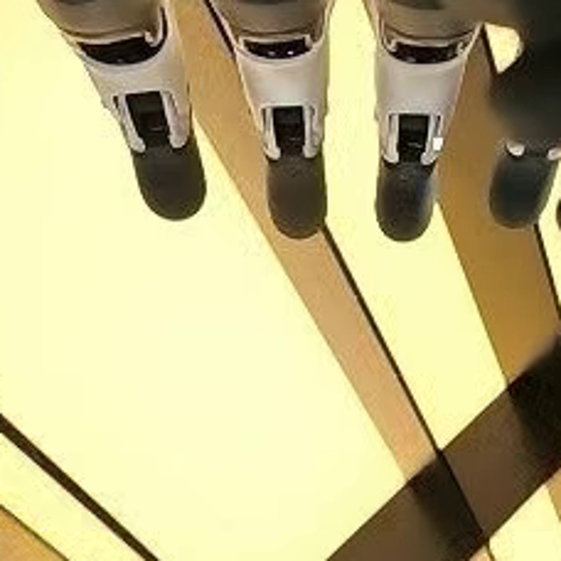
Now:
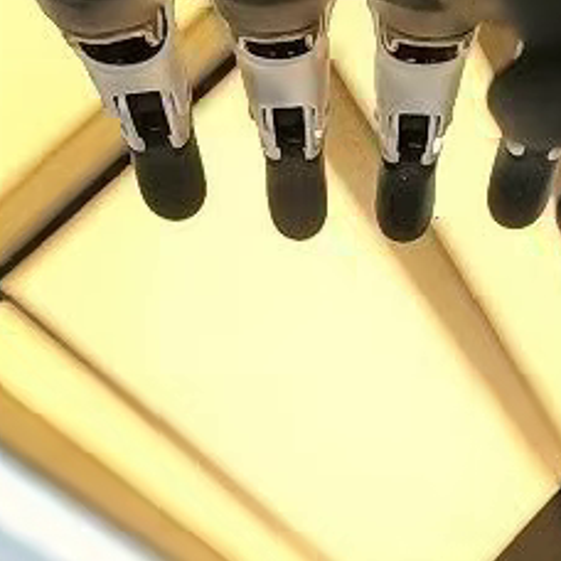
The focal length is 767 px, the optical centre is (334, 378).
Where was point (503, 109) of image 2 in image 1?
on the gripper
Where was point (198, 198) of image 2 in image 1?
on the gripper
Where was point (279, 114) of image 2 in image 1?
on the gripper
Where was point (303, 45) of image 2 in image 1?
on the gripper
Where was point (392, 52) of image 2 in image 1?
on the gripper
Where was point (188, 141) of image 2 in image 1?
on the gripper
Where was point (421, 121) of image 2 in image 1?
on the gripper
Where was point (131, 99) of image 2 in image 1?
on the gripper
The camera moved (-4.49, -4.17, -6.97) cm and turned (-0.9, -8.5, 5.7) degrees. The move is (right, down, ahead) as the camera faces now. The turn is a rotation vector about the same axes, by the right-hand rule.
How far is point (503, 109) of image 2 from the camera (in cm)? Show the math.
Match in image 1: it moves with the camera, so can't triangulate
Estimated depth ≈ 6.8 cm
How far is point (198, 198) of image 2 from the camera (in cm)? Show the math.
Match in image 1: it moves with the camera, so can't triangulate
Estimated depth ≈ 17.2 cm
